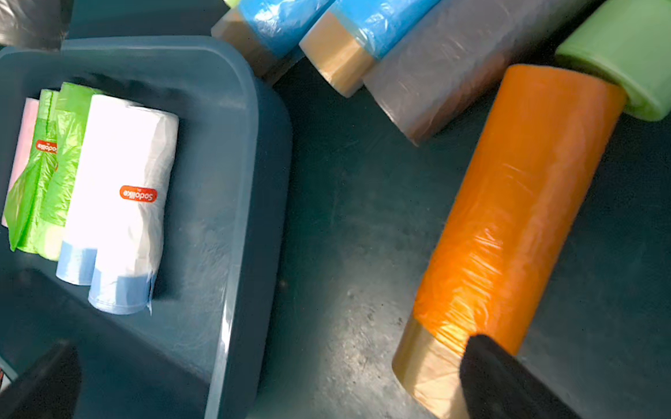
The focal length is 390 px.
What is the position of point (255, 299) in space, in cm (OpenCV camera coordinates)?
(-4.8, 4.8, 23.1)

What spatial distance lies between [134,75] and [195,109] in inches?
2.53

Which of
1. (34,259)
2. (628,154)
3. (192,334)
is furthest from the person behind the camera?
(34,259)

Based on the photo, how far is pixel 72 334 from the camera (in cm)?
32.5

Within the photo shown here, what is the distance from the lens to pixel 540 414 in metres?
0.09

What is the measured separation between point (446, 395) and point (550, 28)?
0.16 meters

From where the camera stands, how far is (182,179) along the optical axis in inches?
11.94

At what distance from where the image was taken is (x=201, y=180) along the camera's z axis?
29.5cm

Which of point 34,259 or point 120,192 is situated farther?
point 34,259

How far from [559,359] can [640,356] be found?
0.03 metres

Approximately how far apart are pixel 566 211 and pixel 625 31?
0.222 ft

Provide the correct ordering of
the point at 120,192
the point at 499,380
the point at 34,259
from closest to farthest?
the point at 499,380 → the point at 120,192 → the point at 34,259

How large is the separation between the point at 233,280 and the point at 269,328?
0.291 feet

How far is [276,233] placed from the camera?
247mm

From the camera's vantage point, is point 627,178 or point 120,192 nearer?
point 627,178

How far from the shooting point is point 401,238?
242mm

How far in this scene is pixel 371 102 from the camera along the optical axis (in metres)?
0.25

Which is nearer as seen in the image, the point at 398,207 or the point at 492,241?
the point at 492,241

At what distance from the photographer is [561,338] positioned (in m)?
0.22

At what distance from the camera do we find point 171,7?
1.027ft

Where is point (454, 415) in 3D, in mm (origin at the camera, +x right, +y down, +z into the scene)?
(46, 78, 189)

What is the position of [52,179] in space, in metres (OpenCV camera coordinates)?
(-0.255, -0.023, 0.306)

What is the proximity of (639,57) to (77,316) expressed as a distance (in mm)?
424
